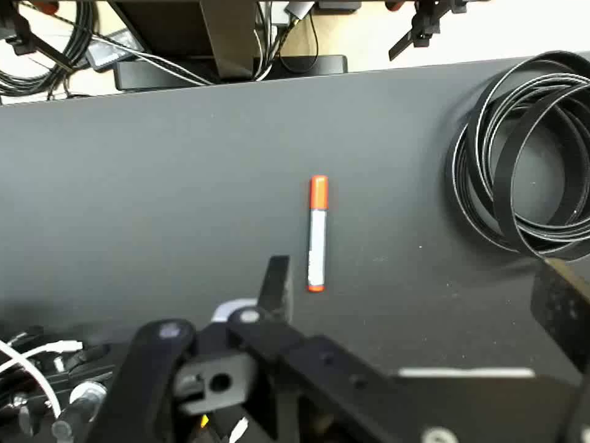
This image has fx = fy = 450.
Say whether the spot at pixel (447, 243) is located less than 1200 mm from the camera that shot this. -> yes
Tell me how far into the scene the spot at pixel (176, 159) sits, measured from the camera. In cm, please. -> 49.3 cm
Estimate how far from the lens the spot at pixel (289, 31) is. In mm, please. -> 1365 mm
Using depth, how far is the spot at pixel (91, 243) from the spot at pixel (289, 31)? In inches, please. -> 42.2 in
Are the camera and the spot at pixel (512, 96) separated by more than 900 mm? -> no
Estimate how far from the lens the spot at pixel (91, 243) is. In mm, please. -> 493 mm
